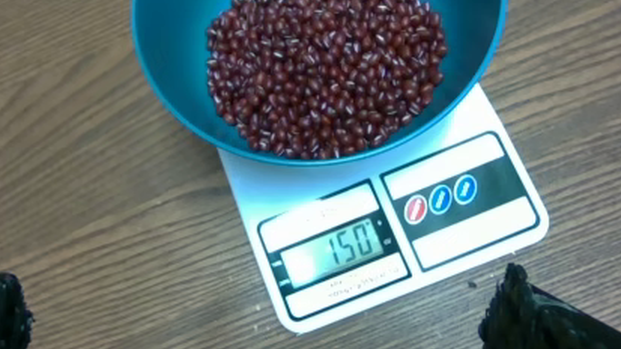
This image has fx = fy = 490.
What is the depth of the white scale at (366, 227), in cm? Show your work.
Actual size ≈ 15.4 cm
Edges: (251, 246), (515, 149)
Apparent size = √((515 - 251)² + (246 - 149)²) = 281 px
Depth = focal length · actual size / apparent size = 490 · 15.4 / 281 = 26.9 cm
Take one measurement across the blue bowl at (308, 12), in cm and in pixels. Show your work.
Actual size ≈ 16.5 cm
Edges: (133, 12), (505, 12)
Apparent size = 505 - 133 = 372 px
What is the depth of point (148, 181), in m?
0.31
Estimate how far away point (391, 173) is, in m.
0.27
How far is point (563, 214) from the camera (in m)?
0.27
